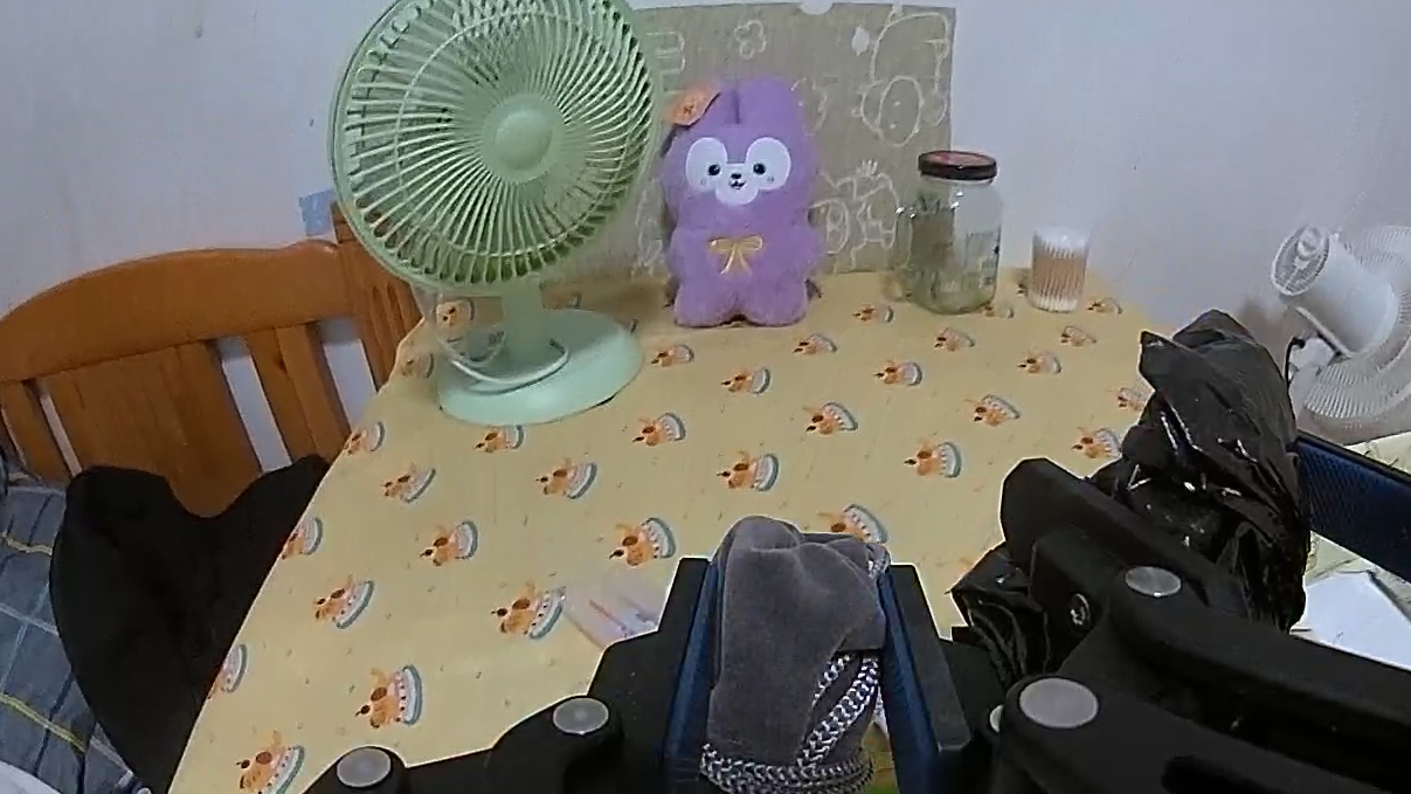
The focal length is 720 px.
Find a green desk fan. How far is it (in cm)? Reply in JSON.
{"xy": [503, 164], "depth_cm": 37.5}
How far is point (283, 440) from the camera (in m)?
0.72
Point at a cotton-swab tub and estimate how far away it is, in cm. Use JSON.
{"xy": [1060, 267], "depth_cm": 64.2}
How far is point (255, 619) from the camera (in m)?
0.32
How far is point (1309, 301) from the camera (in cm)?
64.9
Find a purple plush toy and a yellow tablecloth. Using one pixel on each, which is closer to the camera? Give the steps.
Purple plush toy: pixel (741, 209), depth ≈ 59.6 cm
Yellow tablecloth: pixel (734, 444), depth ≈ 47.6 cm
Compare the depths: 47.6 < 59.6
Answer: yellow tablecloth
